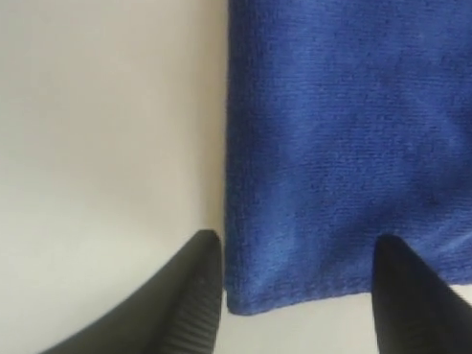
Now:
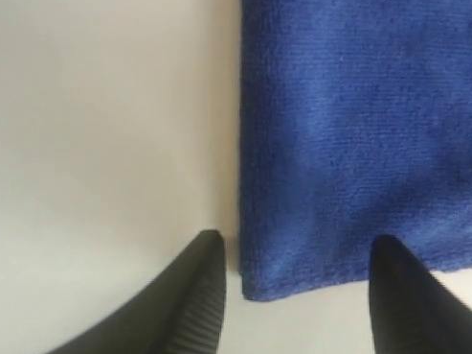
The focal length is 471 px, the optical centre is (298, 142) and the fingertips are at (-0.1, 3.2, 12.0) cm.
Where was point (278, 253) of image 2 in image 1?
[260, 269]
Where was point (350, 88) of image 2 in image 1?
[330, 116]
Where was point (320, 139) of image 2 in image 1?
[301, 164]
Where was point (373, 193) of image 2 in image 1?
[352, 214]
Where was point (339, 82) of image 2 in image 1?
[319, 111]
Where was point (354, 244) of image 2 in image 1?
[333, 261]
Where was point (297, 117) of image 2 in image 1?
[279, 143]
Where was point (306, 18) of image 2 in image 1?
[288, 54]
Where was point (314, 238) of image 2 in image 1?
[295, 256]
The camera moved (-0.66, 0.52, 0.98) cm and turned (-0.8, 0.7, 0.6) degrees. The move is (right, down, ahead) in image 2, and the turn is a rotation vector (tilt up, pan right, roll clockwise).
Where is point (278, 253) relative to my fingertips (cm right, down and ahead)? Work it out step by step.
Match in image 1: (260, 269)
Lens distortion: small
Without the rotation = (260, 269) rotated by (0.8, -0.7, -0.6) degrees = (256, 263)
Shift in x = 256 − 278 = -22 px
Pixels from centre = 256 − 298 = -42 px
Depth = (focal length × move right − pixels from centre × move ahead) / shift = (471 × (-0.66) − (-42) × 0.98) / (-22) = (-310.86 − (-41.16)) / (-22) = -269.7 / (-22) = 12.3 cm
Right of the camera = (x − centre x) × depth / focal length = (278 − 298) × 12.3 / 471 = -0.5 cm
Down from the camera = (y − centre y) × depth / focal length = (253 − 142) × 12.3 / 471 = 2.9 cm
From the fingertips = (right, down, depth) − fingertips = (-0.5, 2.9, 12.3) − (-0.1, 3.2, 12.0) = (-0.4, -0.3, 0.3) cm
Between the fingers? yes
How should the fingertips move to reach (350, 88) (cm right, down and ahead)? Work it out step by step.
Match in image 1: (330, 116)
Lens distortion: small
Without the rotation = (330, 116) rotated by (0.8, -0.7, -0.6) degrees = (324, 109)
Shift in x = 324 − 350 = -26 px
Pixels from centre = 324 − 298 = 26 px
Depth = (focal length × move right − pixels from centre × move ahead) / shift = (471 × (-0.66) − 26 × 0.98) / (-26) = (-310.86 − 25.48) / (-26) = -336.34 / (-26) = 12.9 cm
Right of the camera = (x − centre x) × depth / focal length = (350 − 298) × 12.9 / 471 = 1.4 cm
Down from the camera = (y − centre y) × depth / focal length = (88 − 142) × 12.9 / 471 = -1.5 cm
From the fingertips = (right, down, depth) − fingertips = (1.4, -1.5, 12.9) − (-0.1, 3.2, 12.0) = (1.5, -4.7, 0.9) cm
Between the fingers? no
